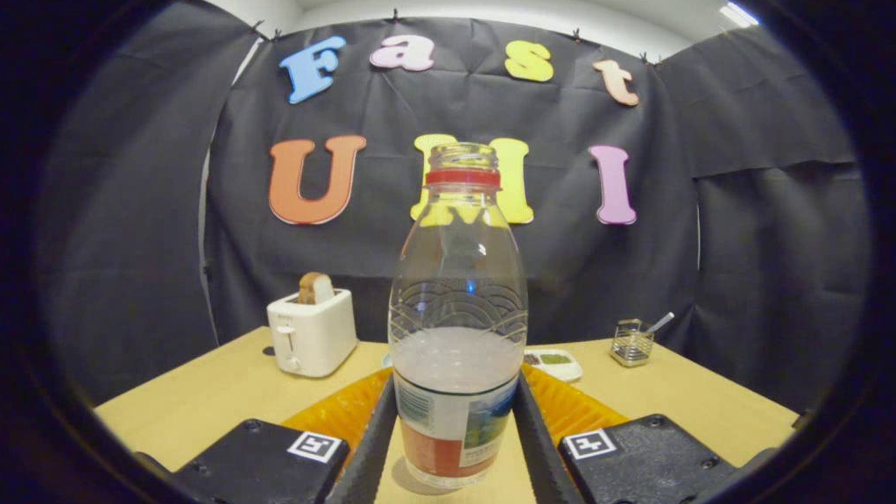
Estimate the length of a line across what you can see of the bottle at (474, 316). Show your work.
Actual size ≈ 5.3 cm
Edge pixels: (390, 312), (527, 319)
Size in pixels = sqrt((527 - 390)^2 + (319 - 312)^2) = 137 px
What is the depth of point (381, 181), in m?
0.75
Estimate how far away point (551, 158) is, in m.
0.80
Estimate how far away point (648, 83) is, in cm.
83.4
